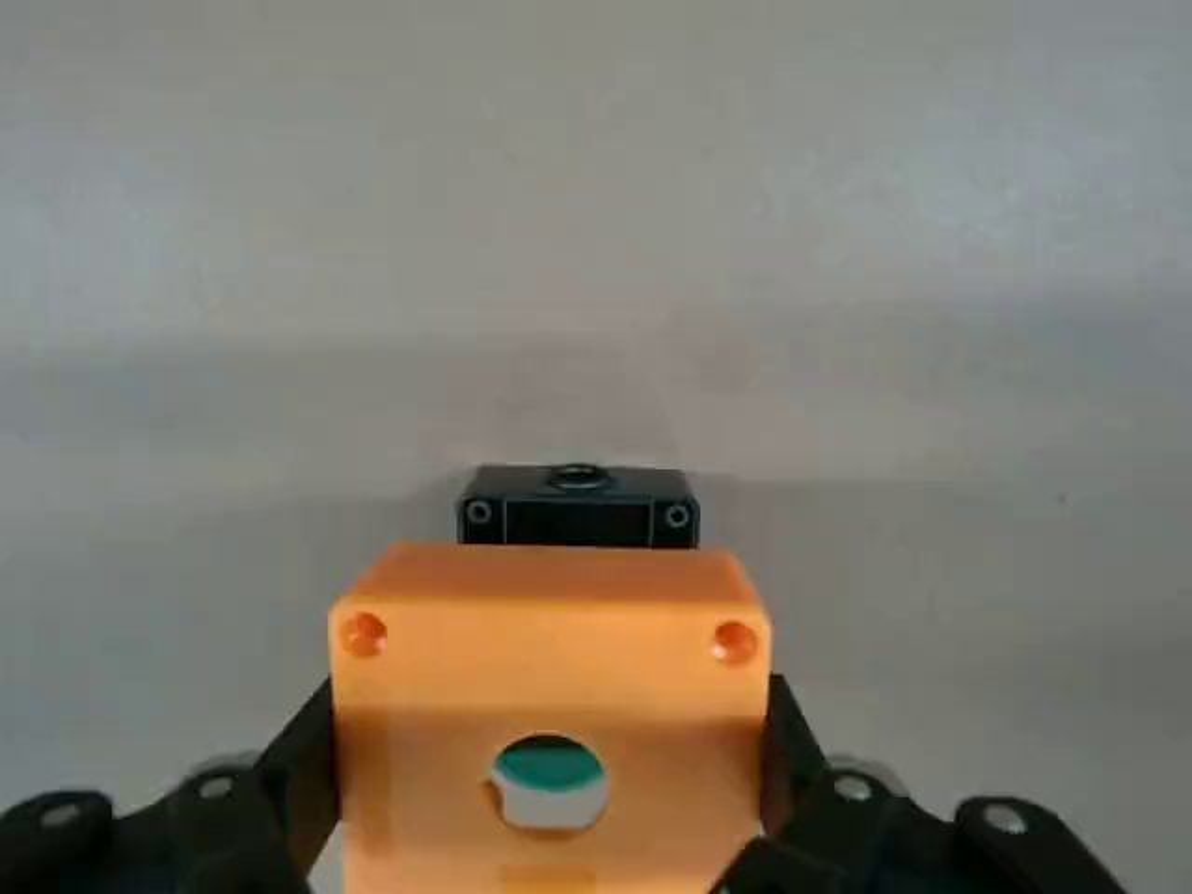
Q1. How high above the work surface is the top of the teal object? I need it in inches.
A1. 4.6 inches

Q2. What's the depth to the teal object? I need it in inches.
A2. 5.2 inches

